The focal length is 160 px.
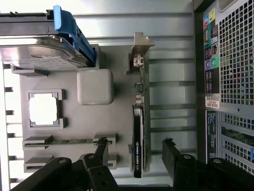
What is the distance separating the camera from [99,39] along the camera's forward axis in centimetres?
26.7

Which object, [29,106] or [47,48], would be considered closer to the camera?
[47,48]

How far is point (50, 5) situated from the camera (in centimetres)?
26.6

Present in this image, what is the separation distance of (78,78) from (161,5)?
221 mm

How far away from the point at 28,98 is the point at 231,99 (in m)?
0.293

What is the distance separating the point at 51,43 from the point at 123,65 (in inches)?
5.89

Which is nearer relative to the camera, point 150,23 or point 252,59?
point 252,59

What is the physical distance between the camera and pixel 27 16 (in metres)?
0.113

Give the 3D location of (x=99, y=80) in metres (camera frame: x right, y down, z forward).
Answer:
(-0.022, -0.014, 0.124)

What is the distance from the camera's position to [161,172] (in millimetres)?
273

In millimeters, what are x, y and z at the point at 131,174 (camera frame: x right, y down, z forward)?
(9, 135, 273)

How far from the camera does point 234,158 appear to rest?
0.215 meters

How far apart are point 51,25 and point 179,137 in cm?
24.8

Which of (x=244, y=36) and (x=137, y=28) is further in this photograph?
(x=137, y=28)

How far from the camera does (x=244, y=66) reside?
172 mm

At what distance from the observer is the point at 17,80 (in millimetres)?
268

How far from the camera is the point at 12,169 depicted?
0.272m
